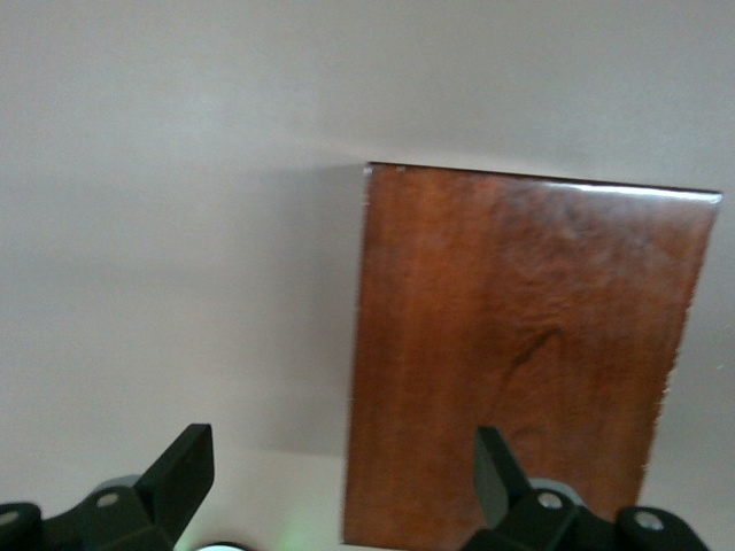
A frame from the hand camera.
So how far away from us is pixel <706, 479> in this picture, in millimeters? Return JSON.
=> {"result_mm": 611}
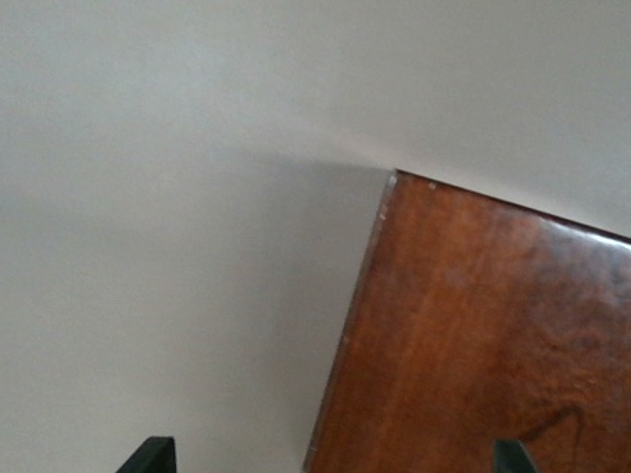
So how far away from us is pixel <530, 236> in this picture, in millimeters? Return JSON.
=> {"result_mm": 326}
